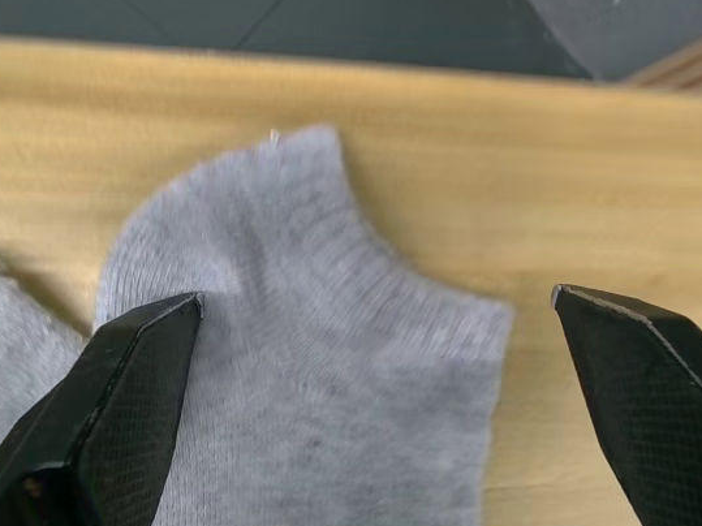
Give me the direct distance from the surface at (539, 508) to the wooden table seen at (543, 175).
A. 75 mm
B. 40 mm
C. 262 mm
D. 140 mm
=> A
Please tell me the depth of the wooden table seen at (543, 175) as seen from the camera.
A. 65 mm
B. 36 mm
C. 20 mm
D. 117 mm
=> D
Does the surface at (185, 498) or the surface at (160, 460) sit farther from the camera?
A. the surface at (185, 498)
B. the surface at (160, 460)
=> A
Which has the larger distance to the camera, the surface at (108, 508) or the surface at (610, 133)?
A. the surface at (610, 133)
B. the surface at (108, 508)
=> A
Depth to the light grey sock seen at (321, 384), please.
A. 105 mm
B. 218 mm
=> A
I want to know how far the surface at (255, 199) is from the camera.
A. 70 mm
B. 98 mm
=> B
